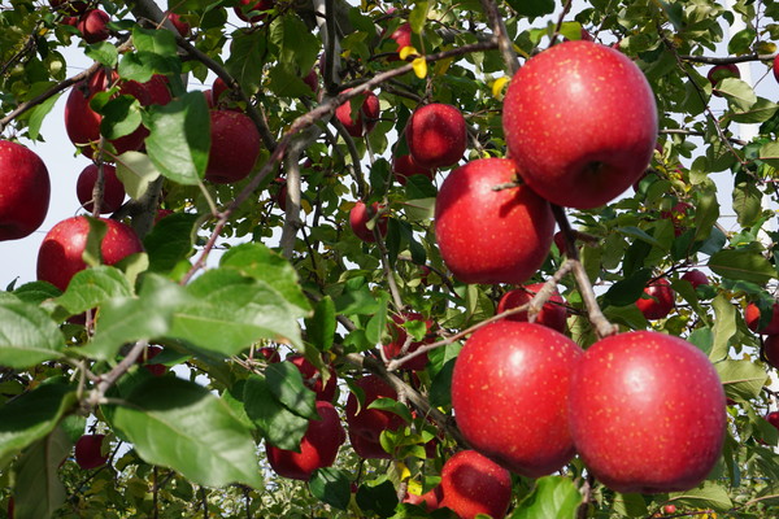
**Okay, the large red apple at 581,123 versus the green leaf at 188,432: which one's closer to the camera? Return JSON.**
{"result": "green leaf"}

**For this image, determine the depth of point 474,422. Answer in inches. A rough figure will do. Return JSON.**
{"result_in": 24}

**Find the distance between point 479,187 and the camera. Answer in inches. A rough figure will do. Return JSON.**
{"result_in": 25}

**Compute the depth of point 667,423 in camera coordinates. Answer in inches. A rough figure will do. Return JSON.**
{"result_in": 21}

